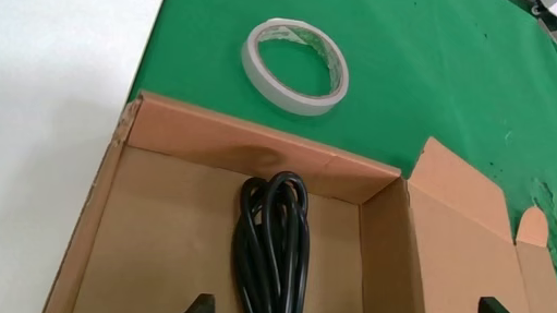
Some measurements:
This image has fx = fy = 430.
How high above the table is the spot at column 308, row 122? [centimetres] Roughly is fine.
0
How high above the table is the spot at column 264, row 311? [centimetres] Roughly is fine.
2
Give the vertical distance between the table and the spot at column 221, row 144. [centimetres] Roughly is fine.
3
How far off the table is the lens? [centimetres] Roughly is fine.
25
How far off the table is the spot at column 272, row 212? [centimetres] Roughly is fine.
3
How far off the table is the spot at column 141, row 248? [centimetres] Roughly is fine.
0
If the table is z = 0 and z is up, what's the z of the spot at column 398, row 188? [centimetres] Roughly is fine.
4
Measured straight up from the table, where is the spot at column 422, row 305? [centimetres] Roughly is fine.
5
